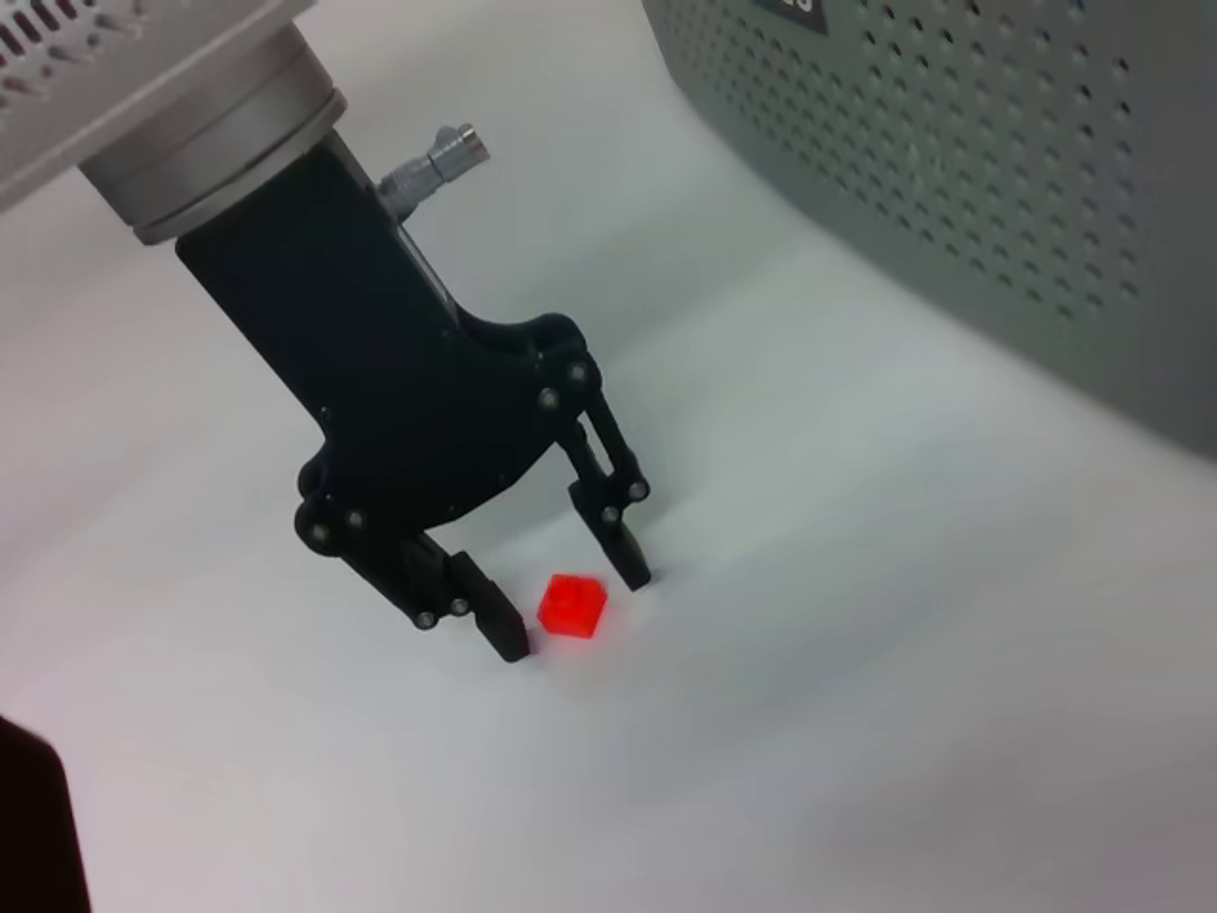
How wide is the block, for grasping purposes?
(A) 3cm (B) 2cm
B
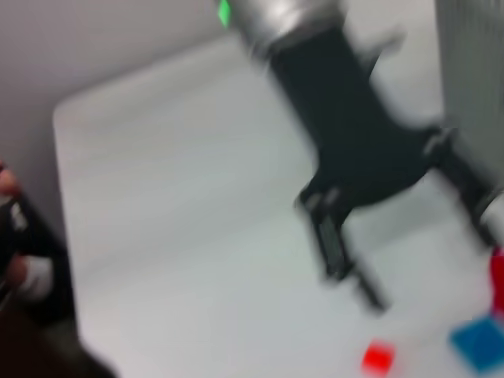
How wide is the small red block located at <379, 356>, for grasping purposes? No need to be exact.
2cm
